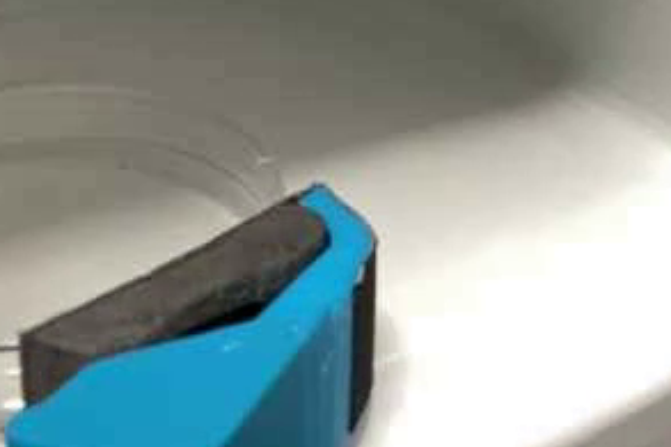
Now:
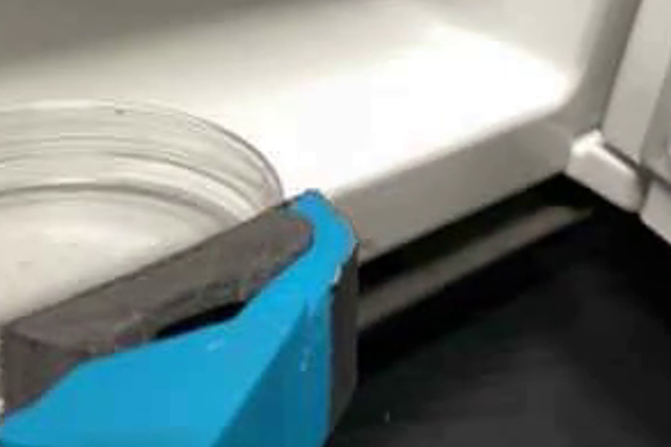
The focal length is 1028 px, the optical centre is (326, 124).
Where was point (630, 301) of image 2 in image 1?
out of view
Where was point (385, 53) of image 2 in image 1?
[604, 194]
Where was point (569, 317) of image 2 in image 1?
out of view
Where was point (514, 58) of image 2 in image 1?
out of view
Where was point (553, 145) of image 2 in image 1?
out of view
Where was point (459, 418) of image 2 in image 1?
out of view
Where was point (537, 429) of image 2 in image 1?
out of view
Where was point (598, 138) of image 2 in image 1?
out of view
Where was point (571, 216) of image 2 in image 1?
out of view
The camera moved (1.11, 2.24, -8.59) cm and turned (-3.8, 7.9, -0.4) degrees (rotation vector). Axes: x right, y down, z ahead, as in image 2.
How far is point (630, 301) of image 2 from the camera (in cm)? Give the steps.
Same point in image 1: out of view, so can't triangulate
Depth ≈ 32.7 cm
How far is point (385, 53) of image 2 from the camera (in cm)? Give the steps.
Same point in image 1: (604, 194)
Lens distortion: small
With the camera's turn undone = (604, 194) rotated by (3.8, -7.9, 0.4) degrees = (456, 126)
Shift in y = 126 - 53 = 73 px
Pixels from centre = 126 - 124 = 2 px
Depth = (focal length × move down - pixels from centre × move ahead) / shift = (1028 × 2.24 - 2 × (-8.59)) / 73 = (2302.72 - (-17.18)) / 73 = 2319.9 / 73 = 31.8 cm
